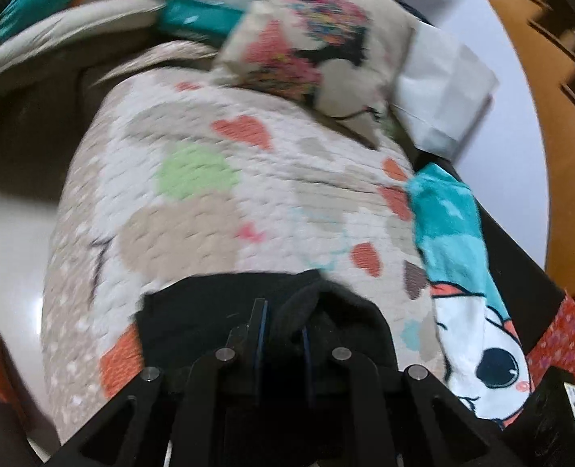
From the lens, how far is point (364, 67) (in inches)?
14.82

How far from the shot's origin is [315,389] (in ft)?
0.21

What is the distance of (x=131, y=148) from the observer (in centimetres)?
23.1

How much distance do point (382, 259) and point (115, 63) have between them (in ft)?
1.86

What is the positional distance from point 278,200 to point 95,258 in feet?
0.72

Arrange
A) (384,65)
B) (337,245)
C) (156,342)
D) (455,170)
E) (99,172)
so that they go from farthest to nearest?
(455,170)
(384,65)
(337,245)
(99,172)
(156,342)

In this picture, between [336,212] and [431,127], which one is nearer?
[336,212]

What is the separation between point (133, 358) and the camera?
0.494 ft

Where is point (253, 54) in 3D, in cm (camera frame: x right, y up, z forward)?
(-5.4, 29.6, 32.9)

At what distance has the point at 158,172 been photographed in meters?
0.23

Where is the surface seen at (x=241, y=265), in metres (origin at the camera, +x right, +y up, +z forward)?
(-0.044, -0.031, 0.236)

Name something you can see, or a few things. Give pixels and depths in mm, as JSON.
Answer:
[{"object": "white paper bag", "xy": [445, 103], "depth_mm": 462}, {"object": "bed", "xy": [212, 220], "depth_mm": 242}, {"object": "printed cushion", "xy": [317, 46], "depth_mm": 333}, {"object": "black pants", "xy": [220, 312], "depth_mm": 186}]

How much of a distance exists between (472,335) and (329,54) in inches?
21.21

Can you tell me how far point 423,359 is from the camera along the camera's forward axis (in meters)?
0.31

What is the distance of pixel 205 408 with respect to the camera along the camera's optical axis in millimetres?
50

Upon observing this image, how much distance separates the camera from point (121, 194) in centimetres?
20.6

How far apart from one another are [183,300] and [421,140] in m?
0.64

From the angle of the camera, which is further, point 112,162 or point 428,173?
point 428,173
